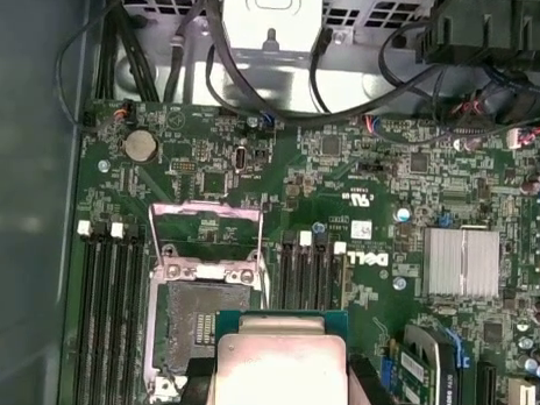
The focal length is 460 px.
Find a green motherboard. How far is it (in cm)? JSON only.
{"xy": [364, 227], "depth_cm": 29.7}
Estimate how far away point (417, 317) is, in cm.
29.3
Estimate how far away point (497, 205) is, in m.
0.299
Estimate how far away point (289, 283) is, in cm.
29.1
